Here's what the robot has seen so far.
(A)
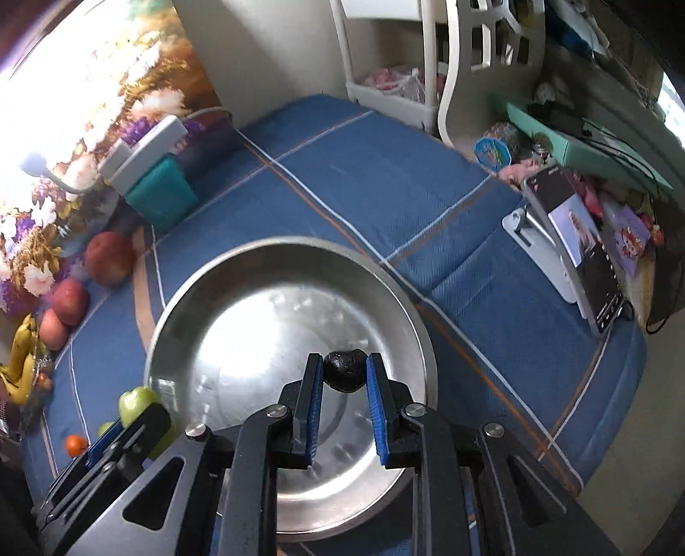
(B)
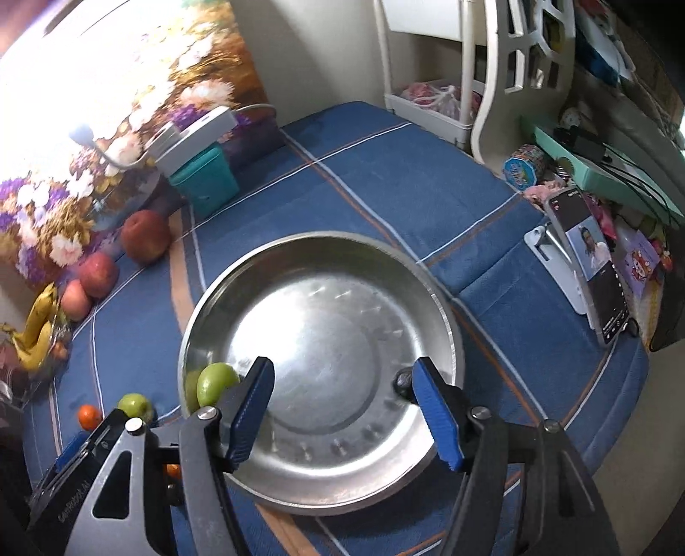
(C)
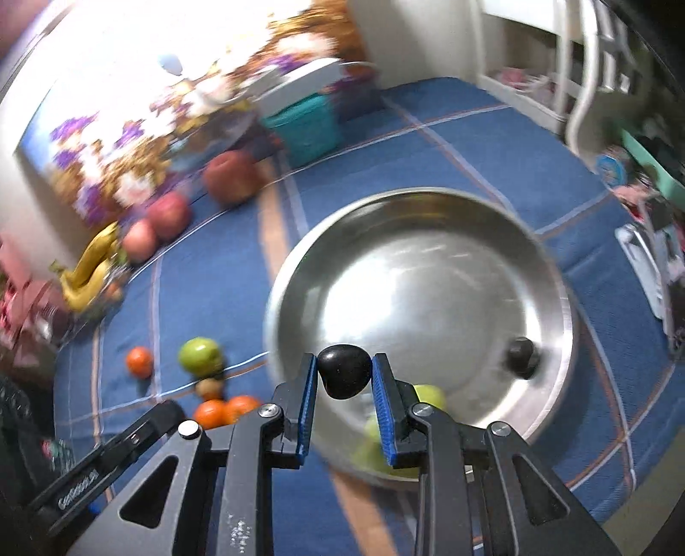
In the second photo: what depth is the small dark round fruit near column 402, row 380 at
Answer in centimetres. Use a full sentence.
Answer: The range from the camera to the small dark round fruit near column 402, row 380 is 18.3 centimeters.
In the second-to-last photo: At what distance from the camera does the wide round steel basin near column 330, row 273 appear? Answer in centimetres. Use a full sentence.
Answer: The wide round steel basin near column 330, row 273 is at a depth of 24.5 centimeters.
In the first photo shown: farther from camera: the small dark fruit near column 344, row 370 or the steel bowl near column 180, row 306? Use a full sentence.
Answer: When the small dark fruit near column 344, row 370 and the steel bowl near column 180, row 306 are compared by camera distance, the farther is the steel bowl.
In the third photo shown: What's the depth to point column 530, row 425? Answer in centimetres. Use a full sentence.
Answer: The camera's distance to point column 530, row 425 comes out to 11.9 centimeters.
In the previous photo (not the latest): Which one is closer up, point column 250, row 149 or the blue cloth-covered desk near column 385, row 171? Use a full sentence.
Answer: Out of point column 250, row 149 and the blue cloth-covered desk near column 385, row 171, closest to the camera is the blue cloth-covered desk near column 385, row 171.
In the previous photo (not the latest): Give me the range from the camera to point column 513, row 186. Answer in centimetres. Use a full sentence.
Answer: From the lens, point column 513, row 186 is about 28.3 centimeters away.
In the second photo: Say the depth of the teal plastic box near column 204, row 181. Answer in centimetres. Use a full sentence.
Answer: Measured from the camera, the teal plastic box near column 204, row 181 is 28.6 centimeters away.
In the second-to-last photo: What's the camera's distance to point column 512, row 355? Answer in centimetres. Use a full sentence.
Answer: The camera sees point column 512, row 355 at a depth of 18.7 centimeters.
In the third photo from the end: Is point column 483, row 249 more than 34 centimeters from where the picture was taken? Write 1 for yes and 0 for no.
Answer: 0
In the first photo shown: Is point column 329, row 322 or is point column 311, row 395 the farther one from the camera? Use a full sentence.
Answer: As for point column 329, row 322 and point column 311, row 395, the farther away is point column 329, row 322.
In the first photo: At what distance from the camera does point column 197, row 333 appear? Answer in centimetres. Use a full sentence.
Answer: Looking through the camera, point column 197, row 333 is about 21.4 centimeters away.
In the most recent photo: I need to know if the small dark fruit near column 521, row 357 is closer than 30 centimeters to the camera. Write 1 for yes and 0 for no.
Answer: 1
